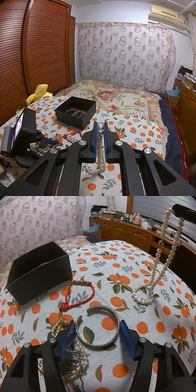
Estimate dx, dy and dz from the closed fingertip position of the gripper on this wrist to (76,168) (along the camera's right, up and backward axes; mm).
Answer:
(-20, -7, 78)

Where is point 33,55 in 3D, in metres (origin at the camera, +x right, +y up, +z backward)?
(-0.692, 0.468, -0.749)

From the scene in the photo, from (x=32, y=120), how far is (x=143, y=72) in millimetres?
2102

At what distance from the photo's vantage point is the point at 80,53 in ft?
7.140

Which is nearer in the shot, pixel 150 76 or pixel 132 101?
pixel 132 101

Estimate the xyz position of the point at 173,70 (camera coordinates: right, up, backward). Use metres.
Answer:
(1.678, 0.637, -1.497)

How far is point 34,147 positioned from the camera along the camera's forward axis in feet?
0.749

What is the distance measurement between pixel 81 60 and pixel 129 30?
1411 mm

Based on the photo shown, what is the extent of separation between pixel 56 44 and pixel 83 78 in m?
1.473

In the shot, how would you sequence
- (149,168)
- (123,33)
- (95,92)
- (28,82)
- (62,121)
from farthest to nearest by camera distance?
(123,33)
(95,92)
(28,82)
(62,121)
(149,168)

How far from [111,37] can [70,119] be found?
205.8 centimetres

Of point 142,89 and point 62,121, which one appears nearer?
point 62,121

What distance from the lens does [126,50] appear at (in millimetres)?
1767

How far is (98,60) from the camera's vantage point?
2.090m

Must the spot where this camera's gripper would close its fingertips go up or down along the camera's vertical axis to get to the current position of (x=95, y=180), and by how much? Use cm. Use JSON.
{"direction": "down", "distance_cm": 16.2}

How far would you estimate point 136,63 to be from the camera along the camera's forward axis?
1.800m

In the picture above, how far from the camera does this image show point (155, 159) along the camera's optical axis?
4.8 centimetres

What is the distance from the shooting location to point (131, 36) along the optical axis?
157.5 centimetres

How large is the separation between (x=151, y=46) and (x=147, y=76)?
2.187ft

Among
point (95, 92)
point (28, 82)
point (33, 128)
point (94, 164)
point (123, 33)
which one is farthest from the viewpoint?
point (123, 33)

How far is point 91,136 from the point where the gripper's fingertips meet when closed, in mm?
39

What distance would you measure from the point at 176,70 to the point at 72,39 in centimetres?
254.7

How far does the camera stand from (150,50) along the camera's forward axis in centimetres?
154.2

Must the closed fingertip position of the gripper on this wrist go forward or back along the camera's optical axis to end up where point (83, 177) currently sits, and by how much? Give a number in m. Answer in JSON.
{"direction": "forward", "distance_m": 0.040}

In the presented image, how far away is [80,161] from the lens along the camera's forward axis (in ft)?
0.209

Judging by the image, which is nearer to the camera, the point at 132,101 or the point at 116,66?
the point at 132,101

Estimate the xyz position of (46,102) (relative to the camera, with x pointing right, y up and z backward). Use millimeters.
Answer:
(-298, -26, -486)
